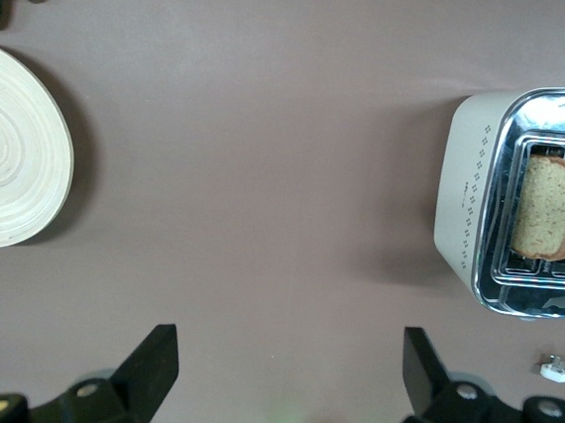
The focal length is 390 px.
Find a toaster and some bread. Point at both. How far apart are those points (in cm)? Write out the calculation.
Toaster: pixel (477, 194), depth ≈ 42.3 cm
Bread: pixel (550, 206), depth ≈ 38.1 cm
Difference across the image ≈ 5.8 cm
Depth difference = 42.3 - 38.1 = 4.2 cm
Straight-line distance = sqrt(difference across the image^2 + depth difference^2) = sqrt(5.8^2 + 4.2^2) = 7.2 cm
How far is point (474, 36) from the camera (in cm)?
52.7
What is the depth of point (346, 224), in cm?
58.9
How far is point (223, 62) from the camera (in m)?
0.536
